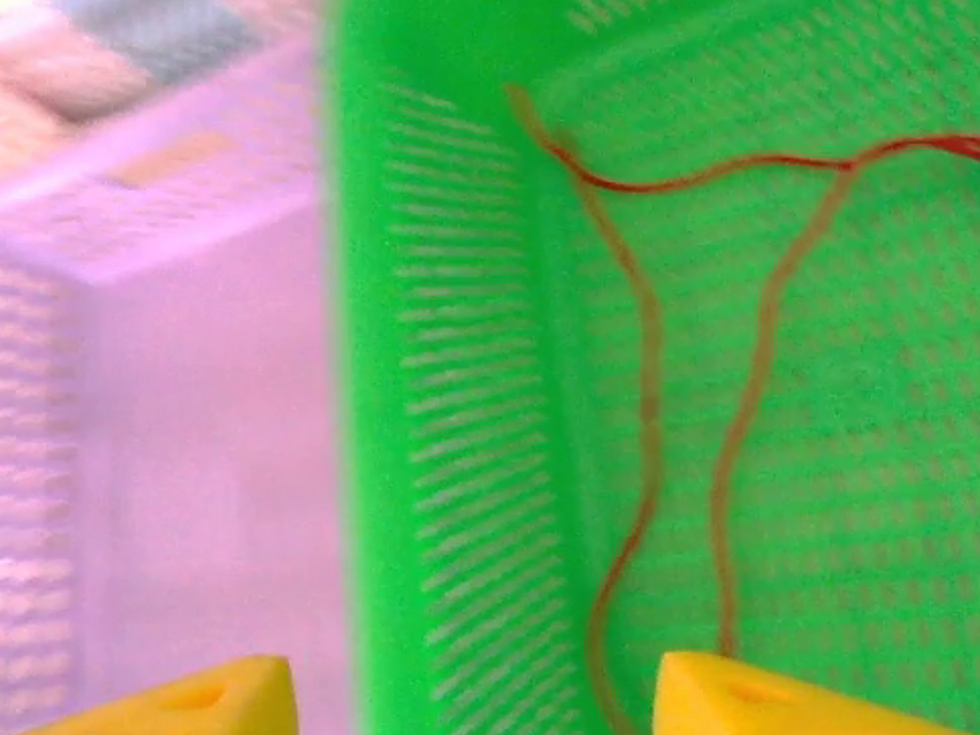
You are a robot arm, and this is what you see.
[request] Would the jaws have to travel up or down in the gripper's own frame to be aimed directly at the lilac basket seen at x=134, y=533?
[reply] Down.
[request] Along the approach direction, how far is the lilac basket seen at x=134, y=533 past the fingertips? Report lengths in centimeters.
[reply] About 25.9 cm.
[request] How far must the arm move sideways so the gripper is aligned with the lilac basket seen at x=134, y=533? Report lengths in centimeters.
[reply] Left: 16.7 cm.
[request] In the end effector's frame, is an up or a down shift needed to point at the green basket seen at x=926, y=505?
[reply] Down.
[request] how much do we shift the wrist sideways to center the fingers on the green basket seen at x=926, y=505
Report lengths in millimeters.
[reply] Right: 138 mm.
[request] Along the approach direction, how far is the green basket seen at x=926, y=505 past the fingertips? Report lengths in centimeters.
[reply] About 13.2 cm.
